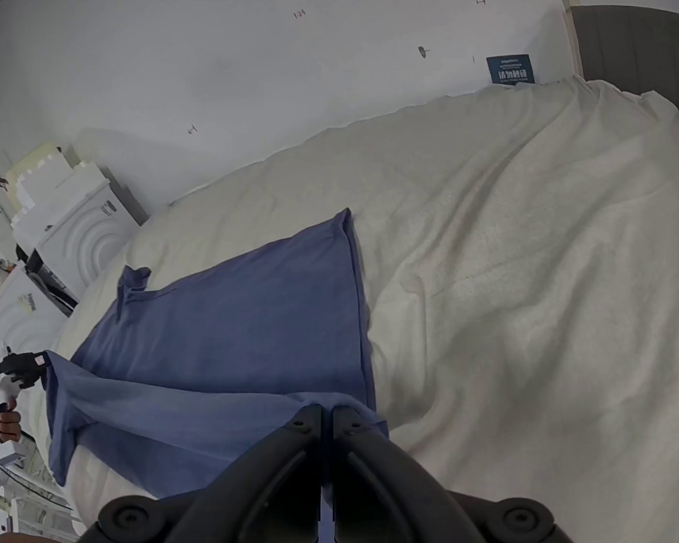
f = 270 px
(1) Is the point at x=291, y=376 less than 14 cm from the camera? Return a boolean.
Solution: False
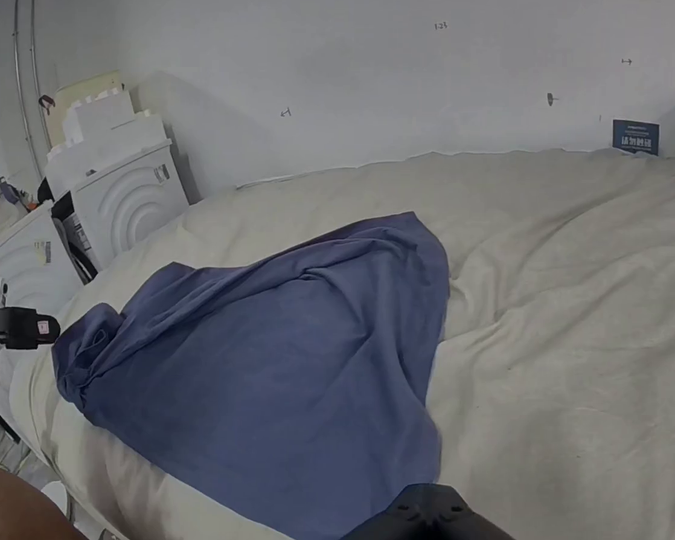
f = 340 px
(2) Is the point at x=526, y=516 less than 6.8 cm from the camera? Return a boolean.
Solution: False
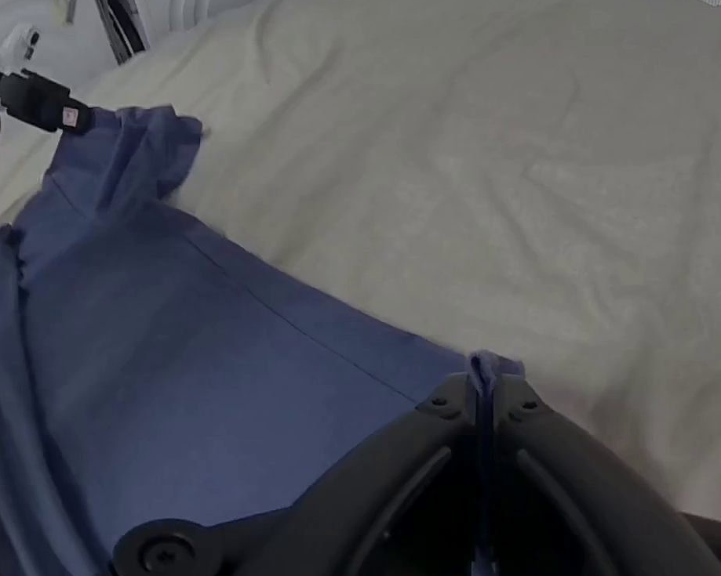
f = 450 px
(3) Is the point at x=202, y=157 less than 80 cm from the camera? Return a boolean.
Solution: True
